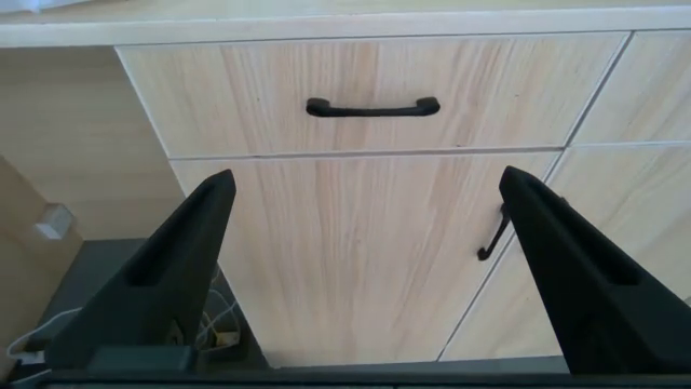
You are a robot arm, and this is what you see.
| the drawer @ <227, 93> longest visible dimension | 44 cm |
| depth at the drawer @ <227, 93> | 32 cm |
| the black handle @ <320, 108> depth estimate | 33 cm |
